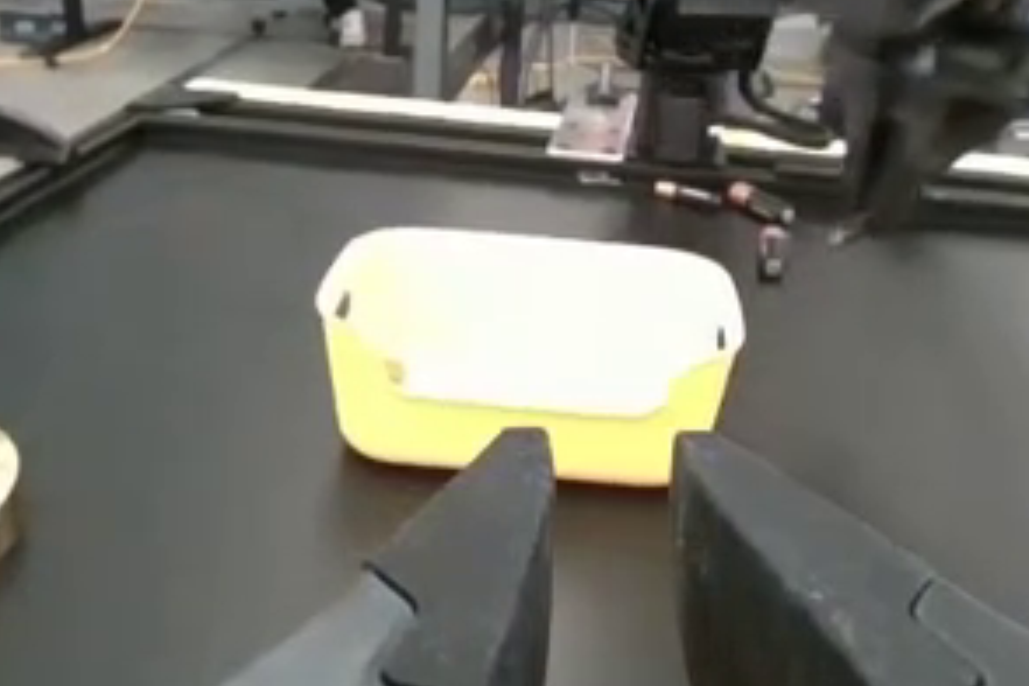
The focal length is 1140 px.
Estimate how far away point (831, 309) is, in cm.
67.6
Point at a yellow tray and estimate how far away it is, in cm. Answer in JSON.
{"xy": [495, 330], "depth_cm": 54.7}
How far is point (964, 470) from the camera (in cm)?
51.4
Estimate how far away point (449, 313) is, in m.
0.546
